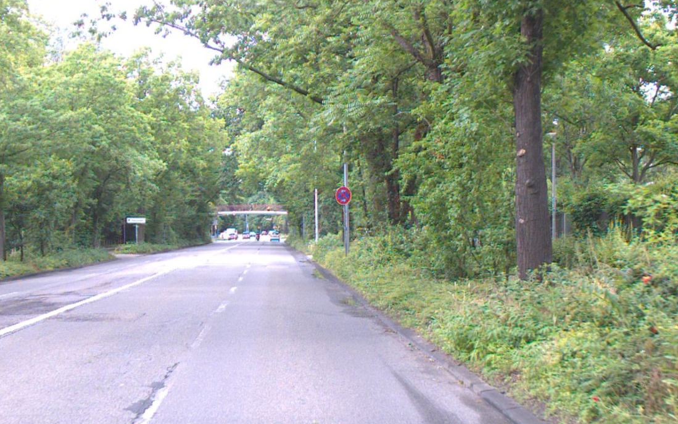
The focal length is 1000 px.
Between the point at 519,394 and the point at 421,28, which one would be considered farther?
the point at 421,28

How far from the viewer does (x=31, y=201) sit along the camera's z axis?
148ft

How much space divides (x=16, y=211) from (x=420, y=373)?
3642 centimetres

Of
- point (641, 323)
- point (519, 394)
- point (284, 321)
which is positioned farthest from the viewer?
point (284, 321)

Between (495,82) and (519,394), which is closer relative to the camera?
(519,394)

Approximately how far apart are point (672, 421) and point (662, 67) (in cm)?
3129

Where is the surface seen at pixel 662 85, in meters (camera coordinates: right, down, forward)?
(11.62, -4.33, 36.50)

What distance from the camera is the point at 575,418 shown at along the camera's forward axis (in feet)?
24.5

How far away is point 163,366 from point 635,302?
5689 millimetres

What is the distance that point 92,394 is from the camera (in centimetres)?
935

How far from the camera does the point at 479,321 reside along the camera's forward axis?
10.5 meters

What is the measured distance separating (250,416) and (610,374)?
2.92 m

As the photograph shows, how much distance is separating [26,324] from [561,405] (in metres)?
10.6

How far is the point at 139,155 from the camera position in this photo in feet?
219

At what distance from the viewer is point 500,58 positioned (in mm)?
12442

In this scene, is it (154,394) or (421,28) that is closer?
(154,394)

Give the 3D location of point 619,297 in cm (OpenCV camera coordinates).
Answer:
(203, 59, 728)

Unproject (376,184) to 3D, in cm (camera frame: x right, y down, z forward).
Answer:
(125, -89, 3404)

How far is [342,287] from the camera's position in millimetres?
27401

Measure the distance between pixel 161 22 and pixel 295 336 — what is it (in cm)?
2507

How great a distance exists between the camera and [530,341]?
10.3m

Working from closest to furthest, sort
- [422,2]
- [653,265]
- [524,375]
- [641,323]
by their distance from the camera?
[641,323]
[653,265]
[524,375]
[422,2]

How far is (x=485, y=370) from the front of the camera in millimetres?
10319
